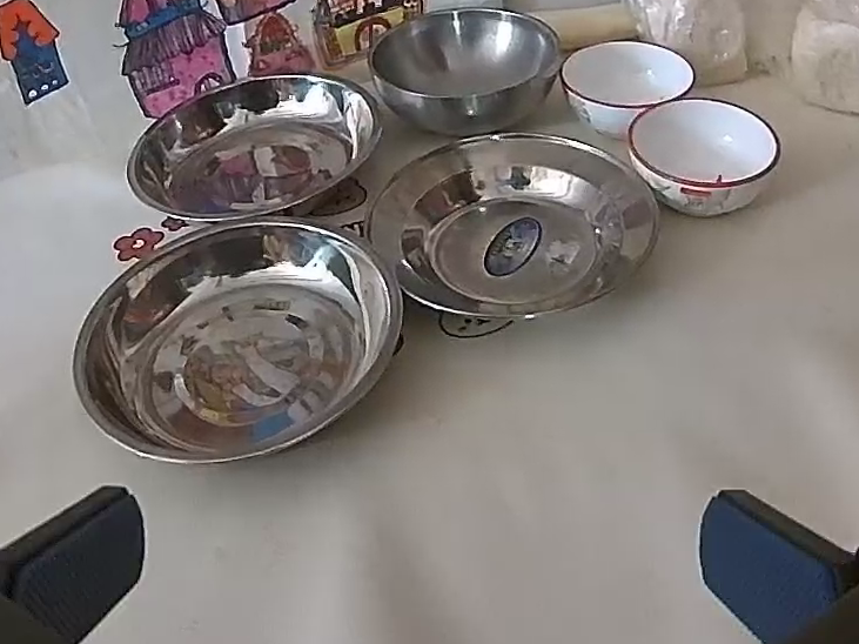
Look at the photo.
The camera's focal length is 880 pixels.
Please say whether the steel bowl seen at column 468, row 67 is narrow enough for gripper fingers that open to 20 centimeters. Return a boolean.
Answer:
true
As seen in the frame, should the sticker be carried up or down to reach the steel bowl seen at column 468, row 67?
Answer:
up
